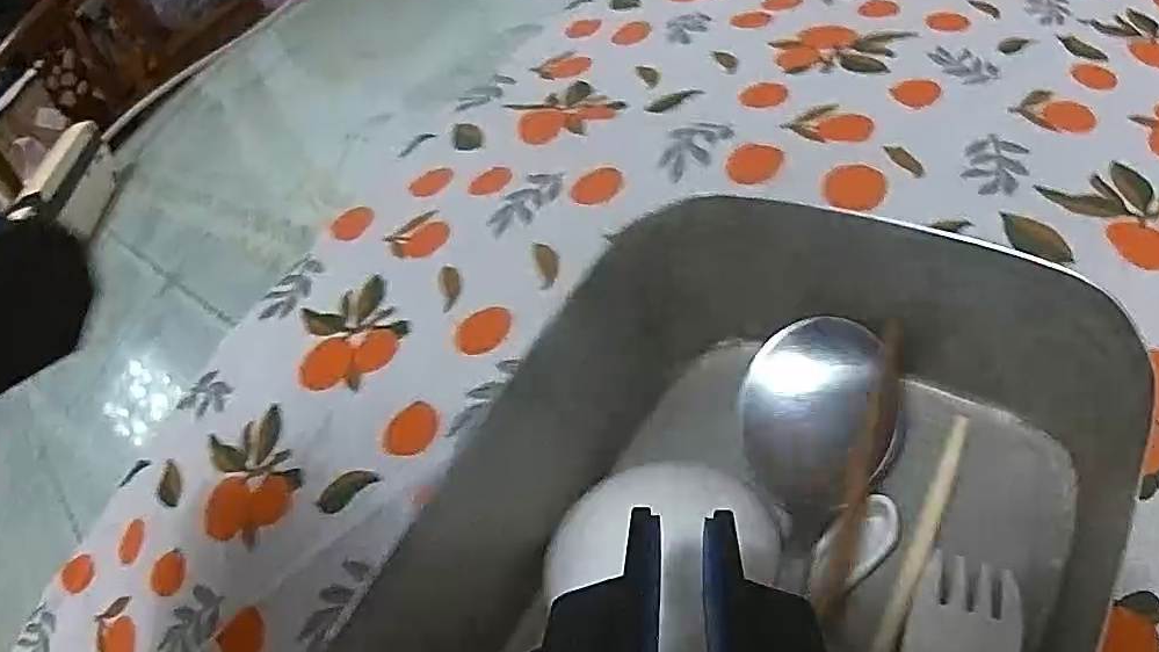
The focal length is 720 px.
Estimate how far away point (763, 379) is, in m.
0.17
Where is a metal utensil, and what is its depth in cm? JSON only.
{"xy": [961, 651], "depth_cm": 12.8}
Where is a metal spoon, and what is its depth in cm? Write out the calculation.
Pixel: (806, 384)
Opposite edges: (740, 427), (847, 463)
Apparent size = sqrt((847 - 740)^2 + (463 - 427)^2) = 113 px
Actual size: about 2.8 cm
Depth = focal length * actual size / apparent size = 720 * 2.8 / 113 = 17.8 cm
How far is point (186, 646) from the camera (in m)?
0.18
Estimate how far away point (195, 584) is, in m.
0.20
